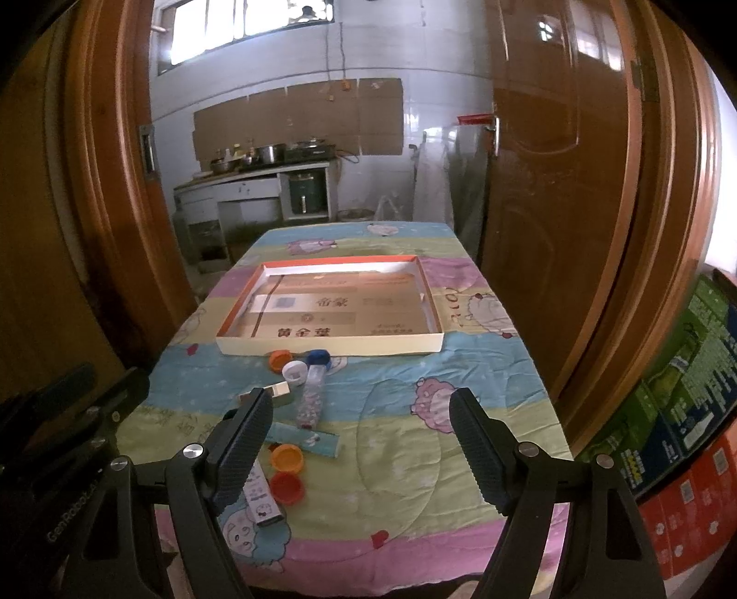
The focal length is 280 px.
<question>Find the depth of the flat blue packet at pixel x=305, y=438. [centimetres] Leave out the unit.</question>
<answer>24.5</answer>
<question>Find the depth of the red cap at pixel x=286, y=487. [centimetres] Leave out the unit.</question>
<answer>20.3</answer>
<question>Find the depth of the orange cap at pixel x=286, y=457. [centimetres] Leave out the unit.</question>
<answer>22.9</answer>
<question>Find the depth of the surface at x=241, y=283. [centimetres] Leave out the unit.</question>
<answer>53.2</answer>
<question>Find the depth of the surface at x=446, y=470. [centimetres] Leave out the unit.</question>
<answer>22.1</answer>
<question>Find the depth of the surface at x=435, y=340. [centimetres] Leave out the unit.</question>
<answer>34.1</answer>
